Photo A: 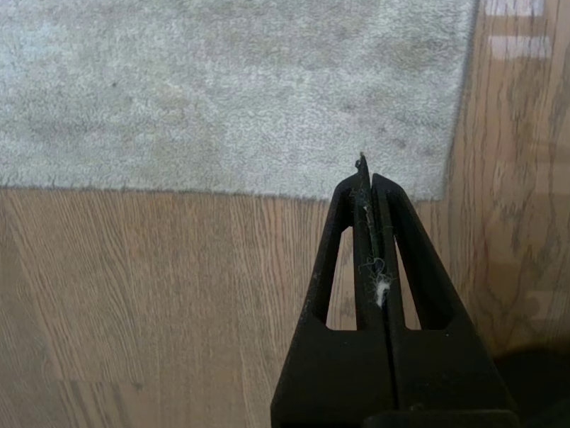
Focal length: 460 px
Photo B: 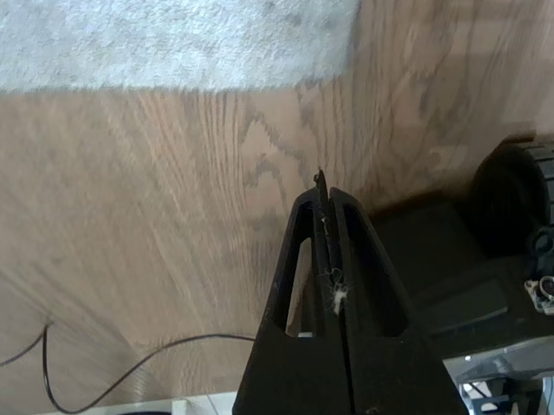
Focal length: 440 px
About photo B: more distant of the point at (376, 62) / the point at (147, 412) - The point at (147, 412).
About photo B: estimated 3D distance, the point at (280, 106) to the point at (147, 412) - 39.9 in.
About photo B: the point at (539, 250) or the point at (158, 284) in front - The point at (539, 250).
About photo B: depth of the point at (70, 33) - 13.7 in.
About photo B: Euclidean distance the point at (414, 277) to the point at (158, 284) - 16.3 in.
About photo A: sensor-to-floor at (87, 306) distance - 23.5 in.
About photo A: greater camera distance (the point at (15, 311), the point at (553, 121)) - The point at (15, 311).
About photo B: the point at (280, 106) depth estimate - 17.6 in.
